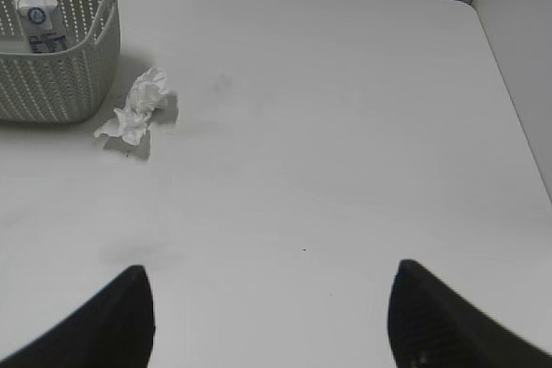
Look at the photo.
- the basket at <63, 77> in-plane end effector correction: 6.8 inches to the left, 0.4 inches up
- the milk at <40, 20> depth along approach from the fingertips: 13.8 inches
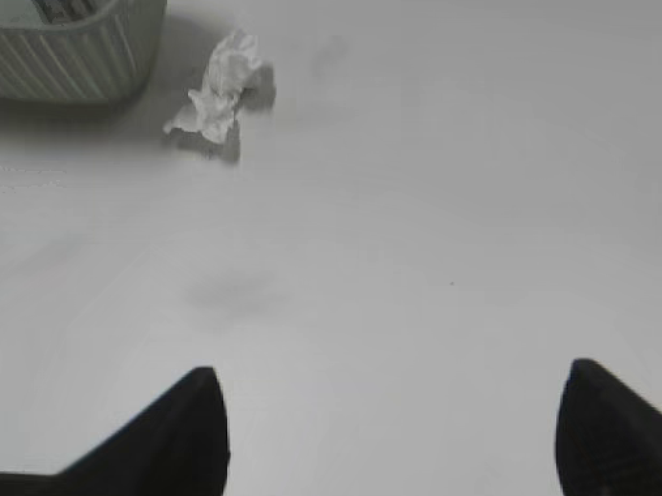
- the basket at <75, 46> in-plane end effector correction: 7.4 inches to the left, 1.7 inches up
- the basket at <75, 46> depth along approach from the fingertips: 12.5 inches
